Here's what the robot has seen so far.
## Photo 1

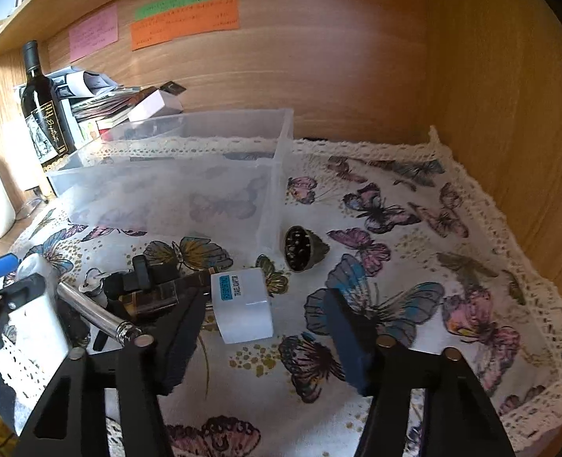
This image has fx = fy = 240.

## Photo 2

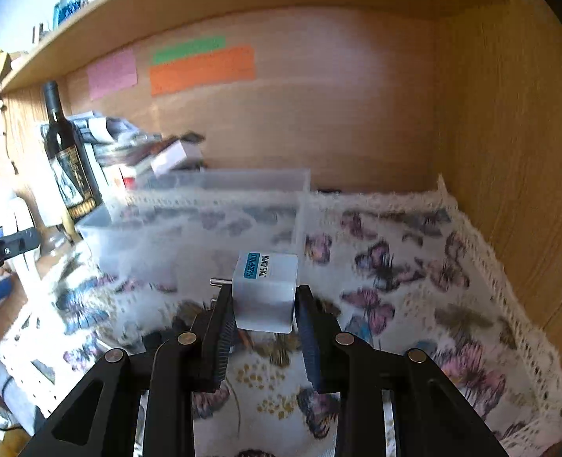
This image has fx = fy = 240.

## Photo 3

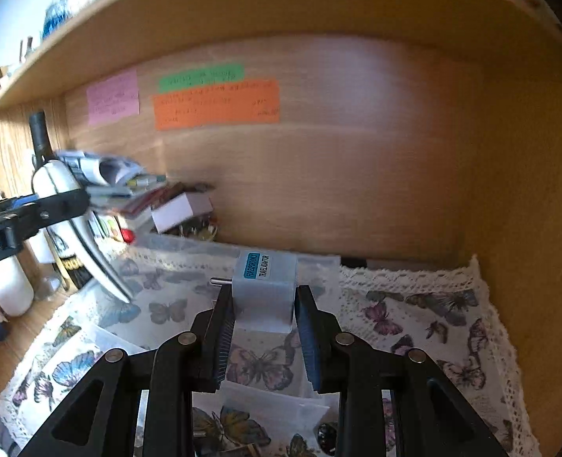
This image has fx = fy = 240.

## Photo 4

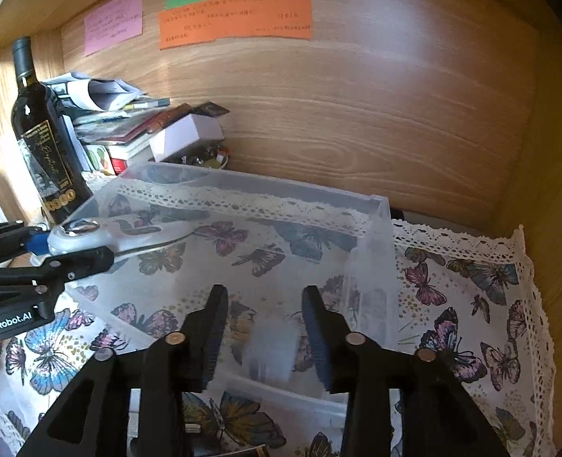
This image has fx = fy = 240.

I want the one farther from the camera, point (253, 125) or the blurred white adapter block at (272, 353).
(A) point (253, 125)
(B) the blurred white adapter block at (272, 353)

(A) point (253, 125)

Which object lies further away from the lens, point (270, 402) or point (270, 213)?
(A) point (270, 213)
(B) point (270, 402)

(A) point (270, 213)

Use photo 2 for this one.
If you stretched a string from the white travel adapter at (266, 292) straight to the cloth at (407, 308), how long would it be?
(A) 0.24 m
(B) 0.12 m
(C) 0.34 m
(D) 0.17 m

(D) 0.17 m

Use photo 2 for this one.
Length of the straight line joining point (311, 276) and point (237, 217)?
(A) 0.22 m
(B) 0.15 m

(B) 0.15 m

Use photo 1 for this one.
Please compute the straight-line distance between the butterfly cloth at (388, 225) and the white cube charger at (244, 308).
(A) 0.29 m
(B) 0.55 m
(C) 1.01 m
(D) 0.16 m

(D) 0.16 m

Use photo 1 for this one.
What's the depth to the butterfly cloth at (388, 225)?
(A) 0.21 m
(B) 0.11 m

(A) 0.21 m

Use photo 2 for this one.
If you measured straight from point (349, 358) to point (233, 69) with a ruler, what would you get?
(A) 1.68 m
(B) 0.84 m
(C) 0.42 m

(C) 0.42 m

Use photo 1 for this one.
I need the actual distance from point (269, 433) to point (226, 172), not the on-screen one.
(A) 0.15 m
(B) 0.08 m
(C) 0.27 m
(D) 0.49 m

(A) 0.15 m

